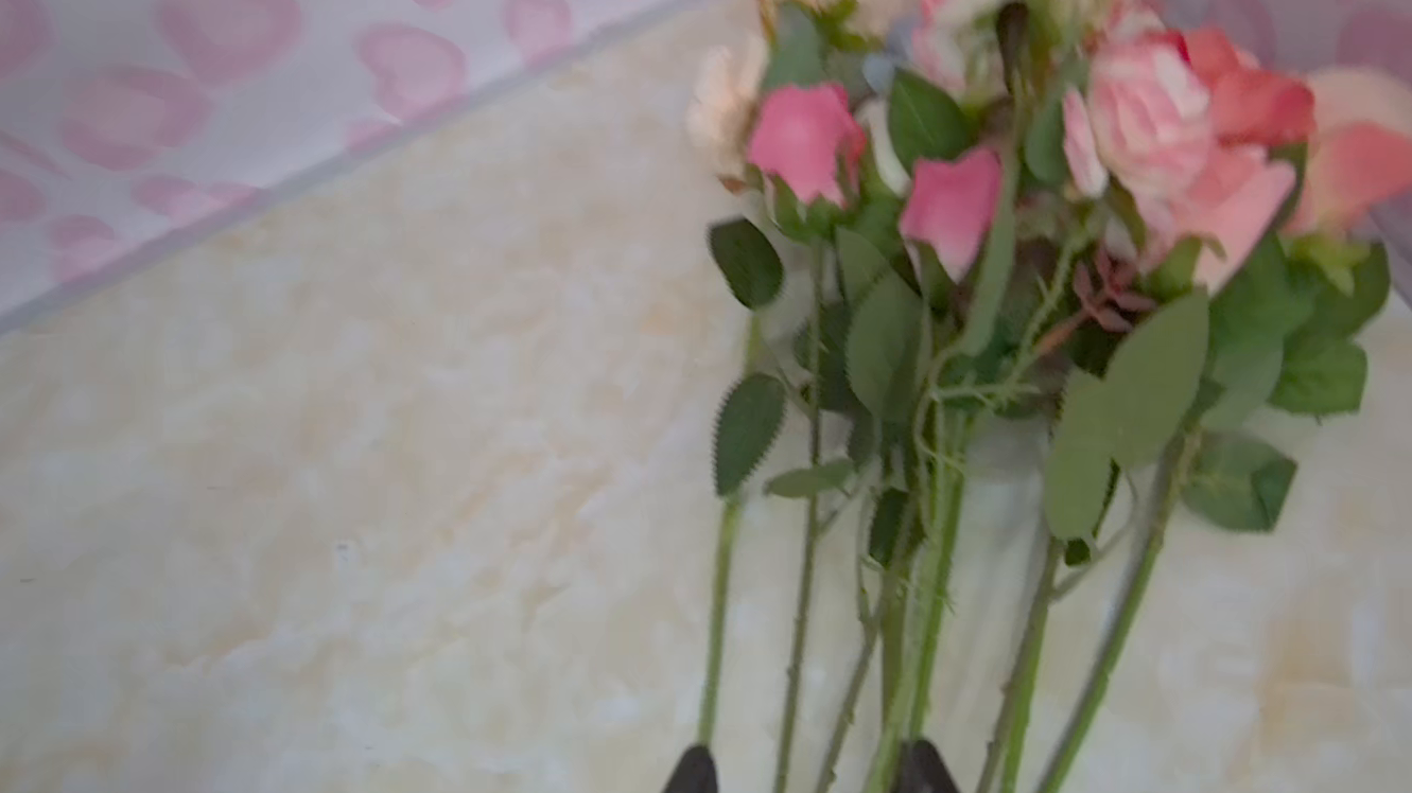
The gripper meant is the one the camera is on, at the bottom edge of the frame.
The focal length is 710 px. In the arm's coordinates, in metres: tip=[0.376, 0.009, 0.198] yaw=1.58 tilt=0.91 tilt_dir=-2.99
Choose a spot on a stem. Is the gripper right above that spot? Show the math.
Stem: at (1181, 452)
Where the gripper would land: (889, 745)
Error right in the picture ≈ 0.118 m
Error up in the picture ≈ 0.095 m
Picture right, in the arm's axes = (cos(yaw), sin(yaw)) = (cos(1.58), sin(1.58)) = (-0.009, 1.000)
Picture up, in the arm's axes = (-sin(yaw), cos(yaw)) = (-1.000, -0.009)
Move = error right * picture right + error up * picture up = 0.118 * (-0.009, 1.000) + 0.095 * (-1.000, -0.009) = (-0.096, 0.117) m
Goal = tip + move = (0.376, 0.009) + (-0.096, 0.117) = (0.280, 0.126) m
Length of the move = sqrt((-0.096)^2 + 0.117^2) = 0.151 m
Lined up (within 0.02 m)? 0.151 >= 0.02, so no
